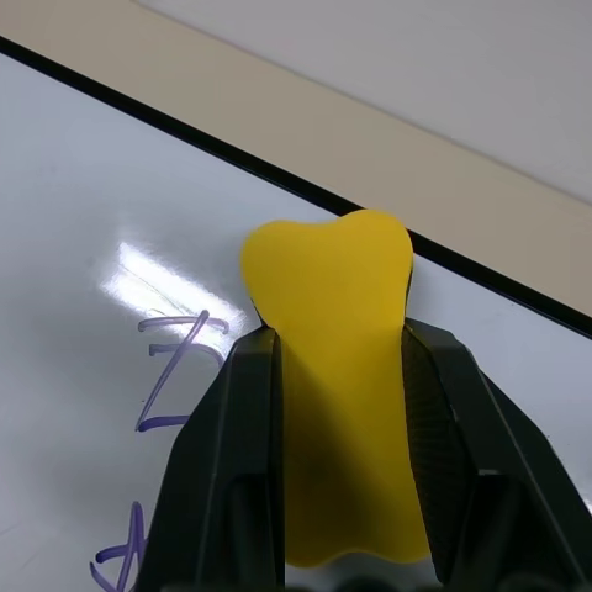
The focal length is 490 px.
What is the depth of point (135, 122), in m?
0.132
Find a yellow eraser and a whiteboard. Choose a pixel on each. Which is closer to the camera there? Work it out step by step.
Yellow eraser: pixel (328, 283), depth ≈ 9.8 cm
Whiteboard: pixel (63, 222), depth ≈ 12.5 cm
Depths: 9.8 < 12.5
Answer: yellow eraser
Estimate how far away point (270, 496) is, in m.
0.063
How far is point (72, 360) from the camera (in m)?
0.117
